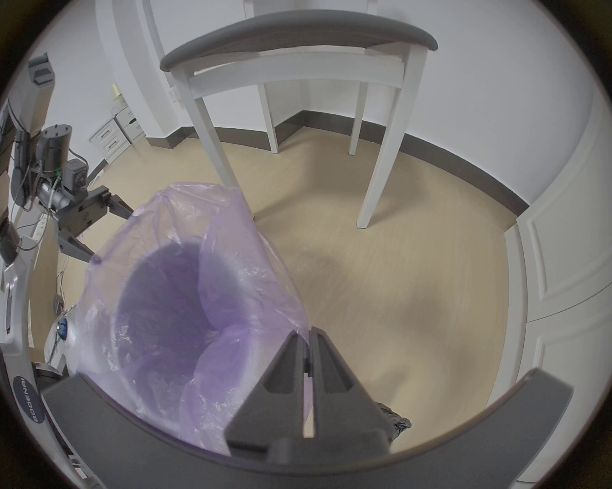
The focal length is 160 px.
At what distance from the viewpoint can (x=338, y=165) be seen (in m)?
0.592

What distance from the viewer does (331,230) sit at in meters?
0.456

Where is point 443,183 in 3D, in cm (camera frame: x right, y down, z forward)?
(57.2, -25.6, 53.6)

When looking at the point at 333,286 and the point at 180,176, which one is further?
the point at 180,176

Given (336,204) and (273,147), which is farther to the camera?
(273,147)

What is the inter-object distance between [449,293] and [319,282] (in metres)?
0.358

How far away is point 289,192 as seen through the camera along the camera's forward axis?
1.755 feet

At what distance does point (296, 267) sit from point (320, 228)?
13.2 cm

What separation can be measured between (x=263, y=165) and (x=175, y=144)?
83.7 cm

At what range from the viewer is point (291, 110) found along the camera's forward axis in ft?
2.069

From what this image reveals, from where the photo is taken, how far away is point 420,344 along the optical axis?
11.76 inches

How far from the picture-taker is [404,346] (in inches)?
11.94

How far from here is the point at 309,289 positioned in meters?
0.384

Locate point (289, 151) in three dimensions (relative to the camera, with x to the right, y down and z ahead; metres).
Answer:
(-0.070, -0.407, 0.658)

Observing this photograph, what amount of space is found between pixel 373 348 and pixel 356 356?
0.042 m

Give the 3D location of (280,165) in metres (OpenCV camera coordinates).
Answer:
(-0.098, -0.314, 0.611)

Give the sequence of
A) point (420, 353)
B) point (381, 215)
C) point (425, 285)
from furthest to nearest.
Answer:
point (381, 215) > point (425, 285) > point (420, 353)

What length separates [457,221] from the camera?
44.7cm

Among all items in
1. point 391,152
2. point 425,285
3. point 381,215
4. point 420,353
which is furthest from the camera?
point 381,215

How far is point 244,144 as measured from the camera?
0.701m

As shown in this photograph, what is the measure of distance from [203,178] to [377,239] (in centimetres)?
72.1

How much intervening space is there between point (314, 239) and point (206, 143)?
33.7 centimetres

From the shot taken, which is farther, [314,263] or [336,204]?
[336,204]
